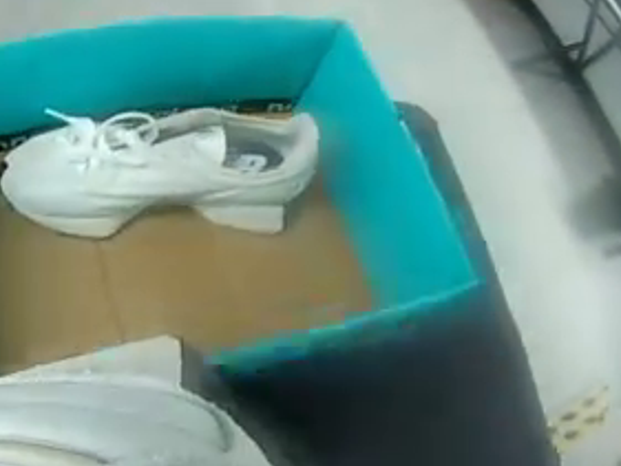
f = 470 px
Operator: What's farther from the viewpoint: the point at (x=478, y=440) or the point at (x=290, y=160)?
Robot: point at (x=478, y=440)
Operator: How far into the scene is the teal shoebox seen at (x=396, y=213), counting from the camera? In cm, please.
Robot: 42.4
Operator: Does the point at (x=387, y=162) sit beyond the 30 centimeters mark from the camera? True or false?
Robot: True.
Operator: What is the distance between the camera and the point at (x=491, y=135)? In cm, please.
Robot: 198.8
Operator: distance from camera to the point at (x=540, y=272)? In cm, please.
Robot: 176.9
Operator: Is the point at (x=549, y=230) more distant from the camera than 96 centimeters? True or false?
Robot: True.
